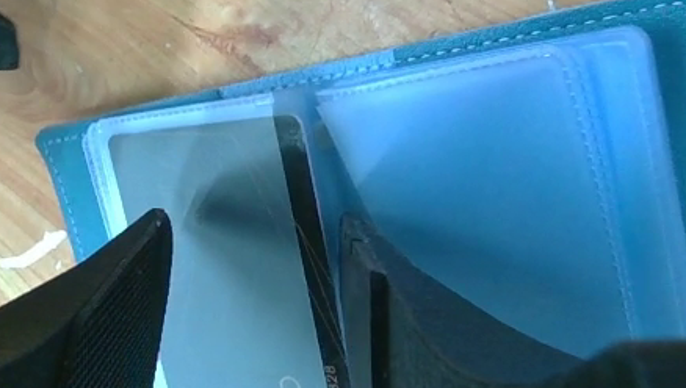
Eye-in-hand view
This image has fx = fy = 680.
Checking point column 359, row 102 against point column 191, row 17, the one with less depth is point column 359, row 102.
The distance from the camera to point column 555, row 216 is 0.13 m.
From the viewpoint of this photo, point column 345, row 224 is 0.14 m away.
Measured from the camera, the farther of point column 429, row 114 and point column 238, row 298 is point column 238, row 298.
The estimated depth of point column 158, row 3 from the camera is 0.16 m.
